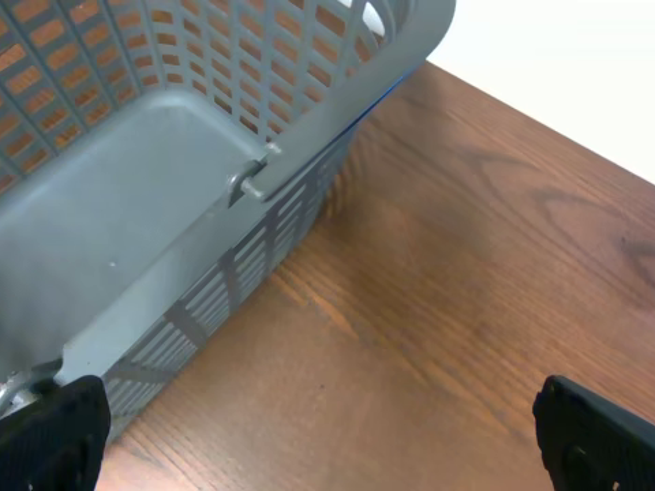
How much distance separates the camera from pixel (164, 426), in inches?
15 in
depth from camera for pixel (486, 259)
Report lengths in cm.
47 cm
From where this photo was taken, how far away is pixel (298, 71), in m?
0.34 m
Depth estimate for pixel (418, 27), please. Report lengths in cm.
19 cm
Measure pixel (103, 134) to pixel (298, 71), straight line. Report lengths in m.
0.23 m
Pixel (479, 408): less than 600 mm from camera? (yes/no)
yes
